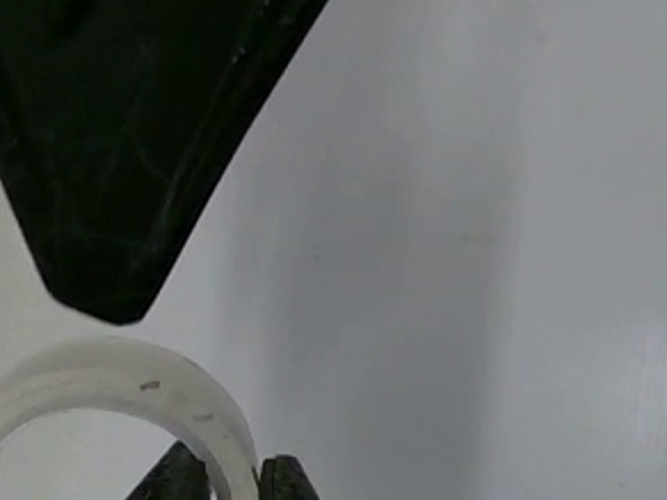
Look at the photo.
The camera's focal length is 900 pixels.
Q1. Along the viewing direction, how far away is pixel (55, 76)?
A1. approx. 98 mm

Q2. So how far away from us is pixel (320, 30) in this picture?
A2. approx. 412 mm

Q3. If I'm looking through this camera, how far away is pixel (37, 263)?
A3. approx. 107 mm

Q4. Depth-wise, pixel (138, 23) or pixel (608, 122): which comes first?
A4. pixel (138, 23)

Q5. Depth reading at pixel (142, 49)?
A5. approx. 99 mm

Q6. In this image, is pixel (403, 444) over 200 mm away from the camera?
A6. yes

